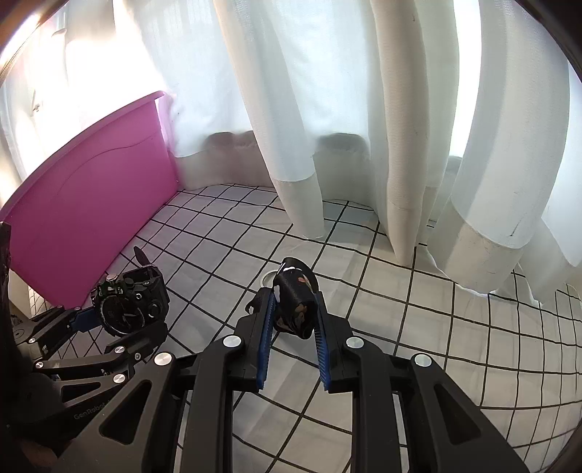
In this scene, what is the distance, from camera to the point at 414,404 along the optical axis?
51 mm

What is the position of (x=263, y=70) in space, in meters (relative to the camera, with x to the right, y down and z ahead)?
(-0.022, -0.135, 0.129)

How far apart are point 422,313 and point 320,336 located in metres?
0.13

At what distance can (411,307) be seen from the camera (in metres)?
0.17

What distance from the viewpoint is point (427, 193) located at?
0.17 meters

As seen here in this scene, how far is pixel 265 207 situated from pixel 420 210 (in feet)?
0.63

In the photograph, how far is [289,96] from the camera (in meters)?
0.15

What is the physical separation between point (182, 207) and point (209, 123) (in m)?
0.14

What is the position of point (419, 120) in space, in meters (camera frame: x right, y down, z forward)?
(0.083, -0.083, 0.111)

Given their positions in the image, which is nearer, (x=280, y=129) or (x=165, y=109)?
(x=280, y=129)

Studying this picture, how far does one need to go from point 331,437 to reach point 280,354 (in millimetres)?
77

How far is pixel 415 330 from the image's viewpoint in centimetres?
15.8

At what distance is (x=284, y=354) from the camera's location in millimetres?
160

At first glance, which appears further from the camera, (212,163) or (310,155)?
(212,163)

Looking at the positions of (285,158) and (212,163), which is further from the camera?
(212,163)

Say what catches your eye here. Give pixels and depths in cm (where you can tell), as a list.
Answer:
- checked bed sheet [418,320]: 16.3 cm
- pink box [84,222]

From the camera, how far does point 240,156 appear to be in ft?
1.03

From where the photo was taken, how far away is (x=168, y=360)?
6.3cm
